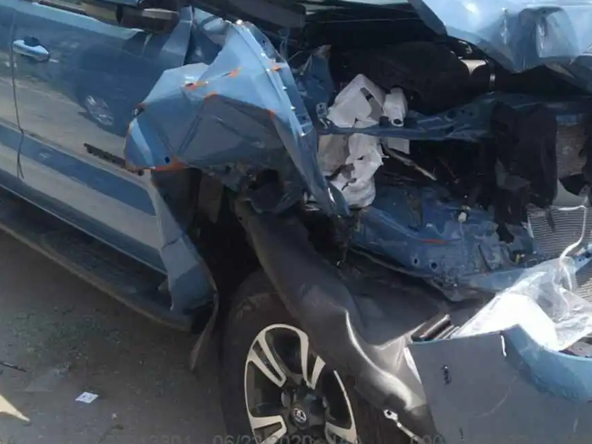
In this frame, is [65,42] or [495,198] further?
[65,42]

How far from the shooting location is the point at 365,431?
109 inches

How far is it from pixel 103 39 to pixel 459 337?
76.9 inches

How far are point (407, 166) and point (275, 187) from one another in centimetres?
41

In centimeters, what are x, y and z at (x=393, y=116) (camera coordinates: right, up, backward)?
(28, 31, -287)

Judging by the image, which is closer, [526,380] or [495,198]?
[526,380]

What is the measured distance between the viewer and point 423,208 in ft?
9.38

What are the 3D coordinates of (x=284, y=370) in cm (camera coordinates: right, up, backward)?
(-3, -47, -314)

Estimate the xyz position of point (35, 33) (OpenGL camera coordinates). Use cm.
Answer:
(-104, 76, -409)

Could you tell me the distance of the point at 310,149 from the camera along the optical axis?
2646 millimetres

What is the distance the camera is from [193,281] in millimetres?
3464

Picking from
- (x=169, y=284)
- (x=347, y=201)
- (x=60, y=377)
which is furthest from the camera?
(x=60, y=377)

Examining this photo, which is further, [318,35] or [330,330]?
[318,35]

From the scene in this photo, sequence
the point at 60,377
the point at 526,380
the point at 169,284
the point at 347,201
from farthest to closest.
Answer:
the point at 60,377, the point at 169,284, the point at 347,201, the point at 526,380

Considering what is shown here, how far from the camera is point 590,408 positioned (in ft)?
7.36

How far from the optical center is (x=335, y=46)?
3207 mm

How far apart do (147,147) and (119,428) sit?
1.46 m

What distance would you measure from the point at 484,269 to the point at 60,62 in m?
1.99

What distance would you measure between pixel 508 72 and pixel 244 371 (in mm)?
1289

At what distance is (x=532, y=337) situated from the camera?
7.51 ft

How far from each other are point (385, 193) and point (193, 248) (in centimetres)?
80

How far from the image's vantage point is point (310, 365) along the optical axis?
3007mm

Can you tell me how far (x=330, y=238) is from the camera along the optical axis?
118 inches
